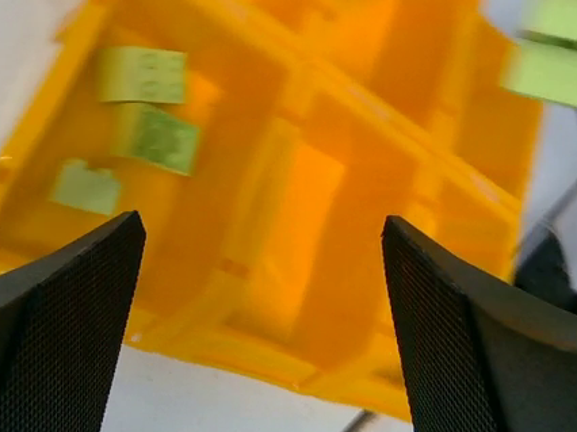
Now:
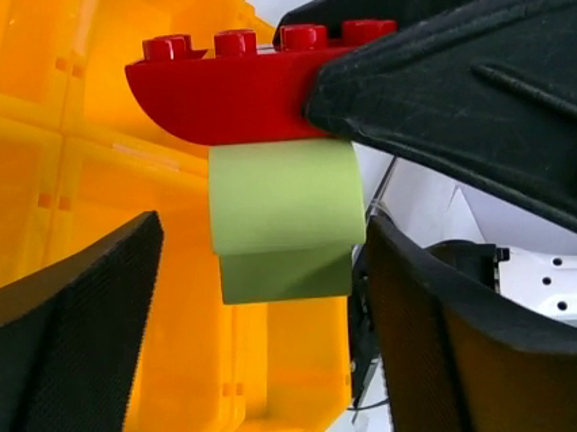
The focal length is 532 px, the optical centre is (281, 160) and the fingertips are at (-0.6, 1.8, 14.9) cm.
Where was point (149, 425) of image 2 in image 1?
[301, 342]
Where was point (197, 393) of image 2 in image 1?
[352, 324]
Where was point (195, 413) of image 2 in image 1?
[347, 342]
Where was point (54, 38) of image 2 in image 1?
out of view
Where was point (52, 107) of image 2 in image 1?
[304, 40]
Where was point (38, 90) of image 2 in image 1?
[295, 24]
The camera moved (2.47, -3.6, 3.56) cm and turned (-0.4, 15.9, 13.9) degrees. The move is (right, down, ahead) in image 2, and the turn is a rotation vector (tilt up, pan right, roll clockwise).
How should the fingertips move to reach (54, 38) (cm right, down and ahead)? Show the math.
Match in image 1: out of view, so can't triangulate
Estimated depth ≈ 26.8 cm
Right of the camera = (x − centre x) × depth / focal length = (54 − 281) × 26.8 / 532 = -11.4 cm
Down from the camera = (y − centre y) × depth / focal length = (38 − 160) × 26.8 / 532 = -6.1 cm
From the fingertips = (right, down, depth) − fingertips = (-11.4, -6.1, 26.8) − (-0.6, 1.8, 14.9) = (-10.8, -7.9, 11.9) cm
Between the fingers? no
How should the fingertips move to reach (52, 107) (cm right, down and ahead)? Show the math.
Match in image 1: (304, 40)
Lens distortion: small
Without the rotation = (304, 40) rotated by (0.4, -15.9, -13.9) degrees = (124, 48)
Shift in x = 124 − 52 = 72 px
Pixels from centre = 124 − 281 = -157 px
Depth = (focal length × move right − pixels from centre × move ahead) / shift = (532 × 2.47 − (-157) × 3.56) / 72 = (1314.04 − (-558.92)) / 72 = 1872.96 / 72 = 26.0 cm
Right of the camera = (x − centre x) × depth / focal length = (52 − 281) × 26.0 / 532 = -11.2 cm
Down from the camera = (y − centre y) × depth / focal length = (107 − 160) × 26.0 / 532 = -2.6 cm
From the fingertips = (right, down, depth) − fingertips = (-11.2, -2.6, 26.0) − (-0.6, 1.8, 14.9) = (-10.6, -4.4, 11.1) cm
Between the fingers? no
